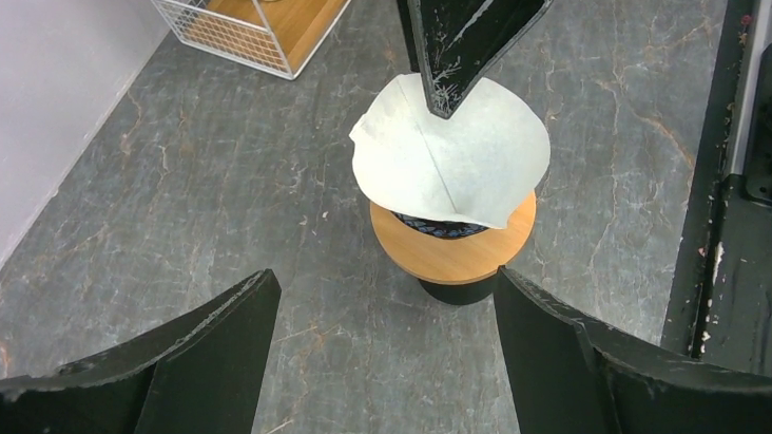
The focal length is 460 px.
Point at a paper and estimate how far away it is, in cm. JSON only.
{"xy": [452, 169], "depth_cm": 25.9}
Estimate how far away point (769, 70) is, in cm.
48.8
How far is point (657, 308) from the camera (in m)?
0.421
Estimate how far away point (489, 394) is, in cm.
41.3
